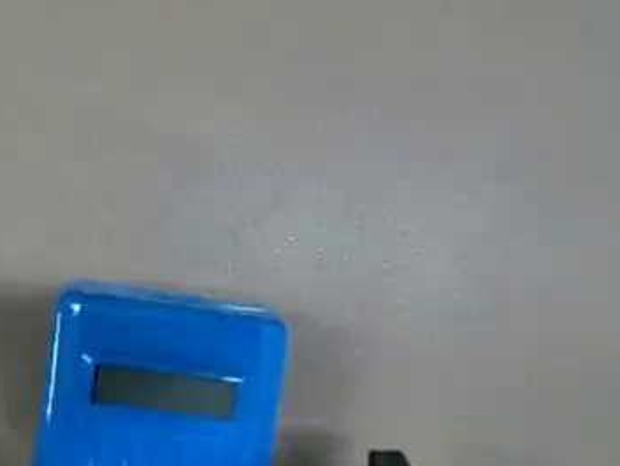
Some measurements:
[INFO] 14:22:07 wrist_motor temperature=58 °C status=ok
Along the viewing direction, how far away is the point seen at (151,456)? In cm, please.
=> 14
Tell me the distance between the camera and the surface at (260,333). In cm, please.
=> 15
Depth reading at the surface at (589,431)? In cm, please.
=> 19
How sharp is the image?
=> Slightly blurry
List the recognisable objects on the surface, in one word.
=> Calculator
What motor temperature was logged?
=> 58 °C
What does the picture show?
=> A shiny blue device with a small dark display, like a calculator, sits on a plain grey surface, with a small black shape at the bottom edge.
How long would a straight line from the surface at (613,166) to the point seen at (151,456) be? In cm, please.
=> 15
